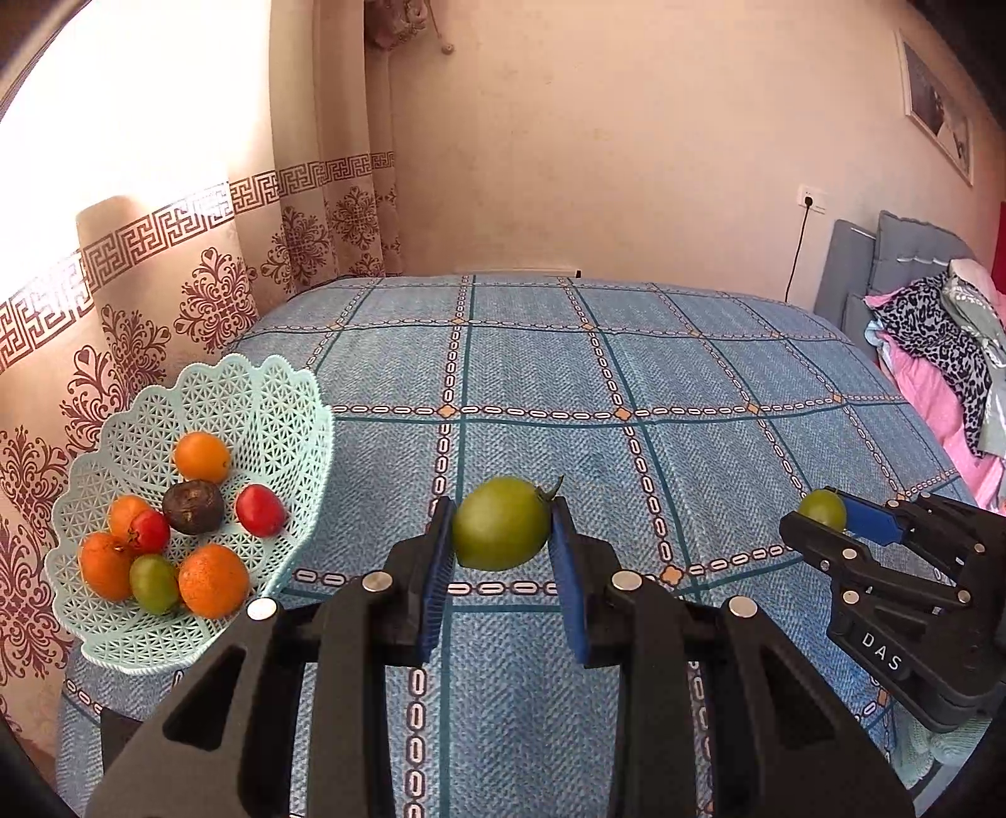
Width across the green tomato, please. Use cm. 2.9
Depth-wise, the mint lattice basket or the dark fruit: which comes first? dark fruit
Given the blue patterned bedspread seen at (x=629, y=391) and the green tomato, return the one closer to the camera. green tomato
